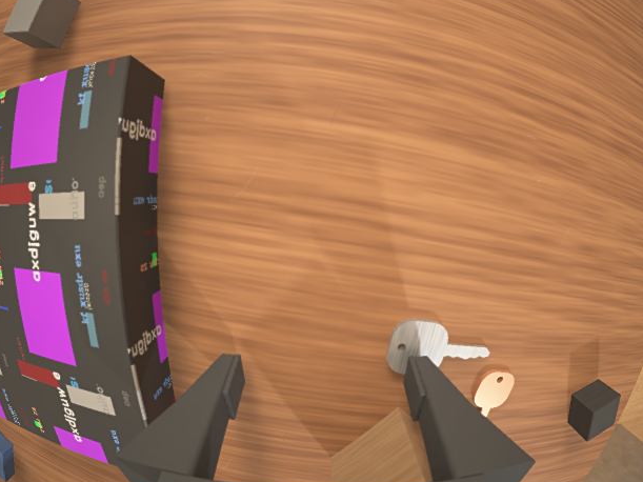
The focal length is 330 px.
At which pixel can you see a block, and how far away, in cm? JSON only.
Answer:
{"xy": [383, 457], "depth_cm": 12.8}

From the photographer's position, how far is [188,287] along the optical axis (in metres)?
0.144

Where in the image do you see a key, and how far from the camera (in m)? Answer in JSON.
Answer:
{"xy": [493, 389], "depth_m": 0.148}

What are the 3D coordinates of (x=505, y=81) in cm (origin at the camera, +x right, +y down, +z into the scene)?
(8.9, -7.7, 13.1)

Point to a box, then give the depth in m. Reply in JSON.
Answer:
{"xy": [77, 257], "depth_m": 0.107}

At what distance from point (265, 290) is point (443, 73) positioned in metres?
0.128

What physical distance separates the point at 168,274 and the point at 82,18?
157 mm

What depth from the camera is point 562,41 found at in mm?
127

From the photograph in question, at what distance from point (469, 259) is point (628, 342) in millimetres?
155

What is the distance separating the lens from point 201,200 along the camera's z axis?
0.139 meters

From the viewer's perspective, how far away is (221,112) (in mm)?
134

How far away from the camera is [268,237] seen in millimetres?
141

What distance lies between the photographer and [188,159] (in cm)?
13.6

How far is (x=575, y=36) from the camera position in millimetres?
126

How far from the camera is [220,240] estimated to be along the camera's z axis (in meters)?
0.141

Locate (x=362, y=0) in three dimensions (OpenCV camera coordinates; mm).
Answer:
(19, -113, 127)

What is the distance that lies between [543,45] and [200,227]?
0.651ft
